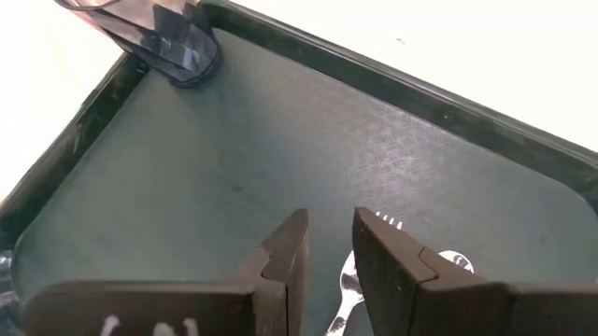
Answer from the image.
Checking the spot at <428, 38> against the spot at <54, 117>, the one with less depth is the spot at <428, 38>.
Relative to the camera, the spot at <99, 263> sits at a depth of twenty-six centimetres.
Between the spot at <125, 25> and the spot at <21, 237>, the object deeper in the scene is the spot at <21, 237>.
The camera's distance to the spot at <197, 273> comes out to twenty-five centimetres.
